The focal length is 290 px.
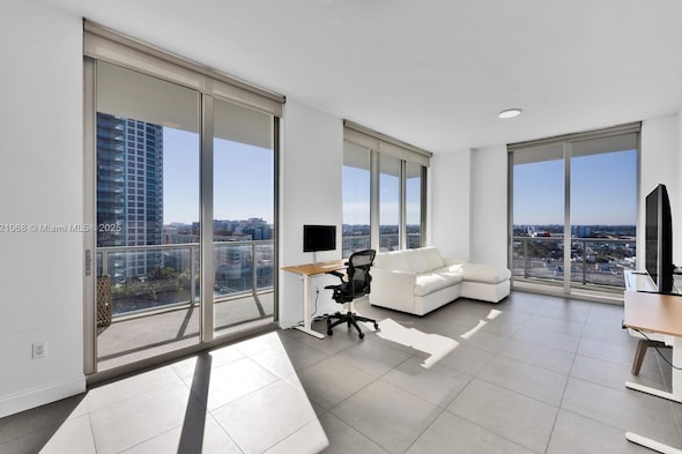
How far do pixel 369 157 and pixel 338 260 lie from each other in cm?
214

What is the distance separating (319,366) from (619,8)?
375 cm

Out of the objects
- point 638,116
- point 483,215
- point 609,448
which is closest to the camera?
point 609,448

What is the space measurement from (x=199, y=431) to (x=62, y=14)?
127 inches

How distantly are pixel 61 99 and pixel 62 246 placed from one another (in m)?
1.13

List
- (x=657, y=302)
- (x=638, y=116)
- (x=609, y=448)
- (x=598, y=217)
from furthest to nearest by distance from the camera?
1. (x=598, y=217)
2. (x=638, y=116)
3. (x=657, y=302)
4. (x=609, y=448)

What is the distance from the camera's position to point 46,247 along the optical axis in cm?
221

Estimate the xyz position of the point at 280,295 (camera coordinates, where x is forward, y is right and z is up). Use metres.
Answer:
(3.77, -0.78, -0.88)

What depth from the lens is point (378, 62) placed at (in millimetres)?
2909

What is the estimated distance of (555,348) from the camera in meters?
3.09

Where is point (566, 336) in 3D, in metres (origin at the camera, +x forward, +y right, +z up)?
(3.40, 2.66, -1.29)

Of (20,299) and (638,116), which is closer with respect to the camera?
(20,299)

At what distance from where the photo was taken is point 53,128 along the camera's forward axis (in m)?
2.24

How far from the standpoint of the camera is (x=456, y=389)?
91.8 inches

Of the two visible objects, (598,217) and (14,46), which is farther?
(598,217)

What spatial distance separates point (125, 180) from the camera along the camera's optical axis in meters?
2.87

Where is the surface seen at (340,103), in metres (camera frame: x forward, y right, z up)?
(3.90, -0.01, 1.65)

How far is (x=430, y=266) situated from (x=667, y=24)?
413cm

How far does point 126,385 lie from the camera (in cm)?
241

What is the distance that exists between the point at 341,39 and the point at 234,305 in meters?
3.65

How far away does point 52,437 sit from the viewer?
1826 millimetres

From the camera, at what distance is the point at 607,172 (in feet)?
16.2

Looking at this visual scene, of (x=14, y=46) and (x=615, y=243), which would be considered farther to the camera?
(x=615, y=243)
